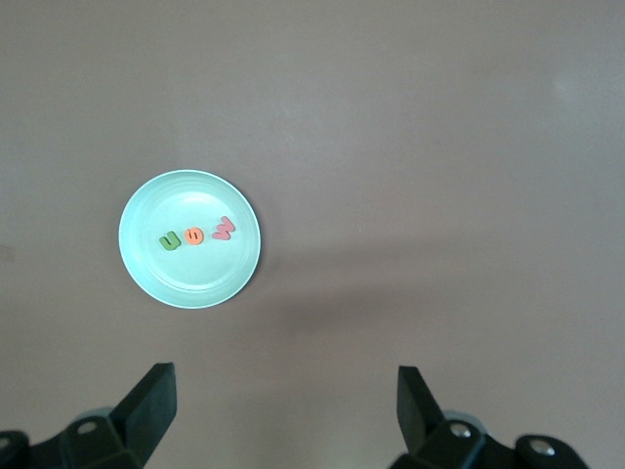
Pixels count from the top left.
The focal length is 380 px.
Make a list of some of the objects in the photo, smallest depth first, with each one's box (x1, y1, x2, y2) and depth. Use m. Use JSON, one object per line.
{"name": "orange letter", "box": [185, 228, 204, 245], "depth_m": 0.546}
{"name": "turquoise plate", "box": [119, 170, 261, 309], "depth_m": 0.547}

